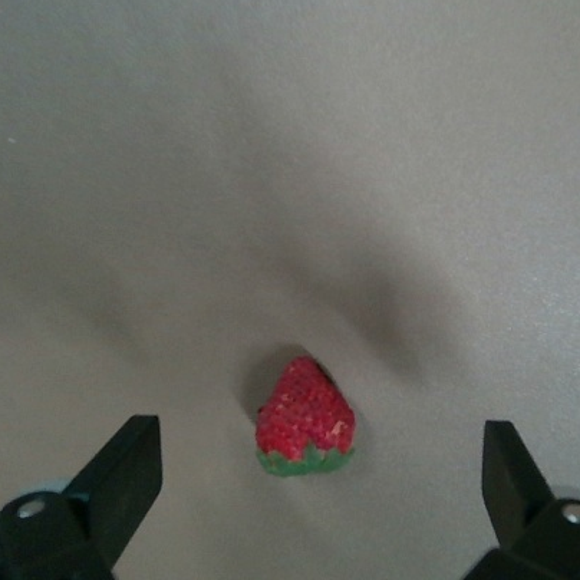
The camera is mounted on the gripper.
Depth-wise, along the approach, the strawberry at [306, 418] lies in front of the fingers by 0.8 centimetres.
